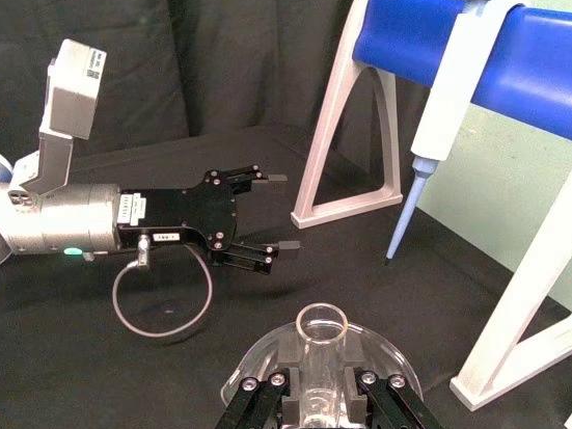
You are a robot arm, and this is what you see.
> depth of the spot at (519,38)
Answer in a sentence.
Its depth is about 0.278 m.
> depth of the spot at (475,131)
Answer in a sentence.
Its depth is about 0.792 m.
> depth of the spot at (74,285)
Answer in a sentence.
Its depth is about 0.433 m.
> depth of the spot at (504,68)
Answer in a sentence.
Its depth is about 0.287 m.
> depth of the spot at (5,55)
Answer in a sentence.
Its depth is about 0.594 m.
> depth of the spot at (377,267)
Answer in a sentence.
Its depth is about 0.466 m.
